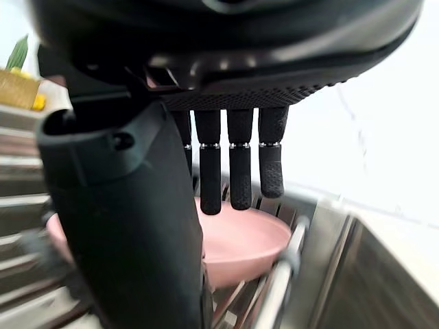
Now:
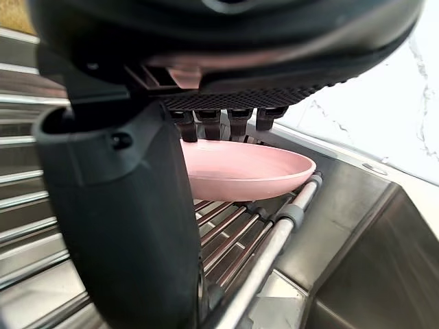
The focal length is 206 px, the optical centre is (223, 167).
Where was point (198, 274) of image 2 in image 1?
on the gripper
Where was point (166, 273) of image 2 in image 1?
on the gripper
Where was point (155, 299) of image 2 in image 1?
on the gripper
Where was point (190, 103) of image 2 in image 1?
on the gripper
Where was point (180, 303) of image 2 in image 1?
on the gripper
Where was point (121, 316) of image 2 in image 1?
on the gripper
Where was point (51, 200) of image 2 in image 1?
on the gripper
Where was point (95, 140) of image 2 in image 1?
on the gripper
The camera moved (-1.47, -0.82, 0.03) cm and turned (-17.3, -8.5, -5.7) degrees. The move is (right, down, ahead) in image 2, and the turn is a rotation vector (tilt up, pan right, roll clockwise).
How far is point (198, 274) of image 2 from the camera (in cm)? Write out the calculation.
Match in image 1: it moves with the camera, so can't triangulate
Depth ≈ 7.5 cm
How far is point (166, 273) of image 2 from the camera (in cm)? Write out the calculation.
Match in image 1: it moves with the camera, so can't triangulate
Depth ≈ 6.1 cm
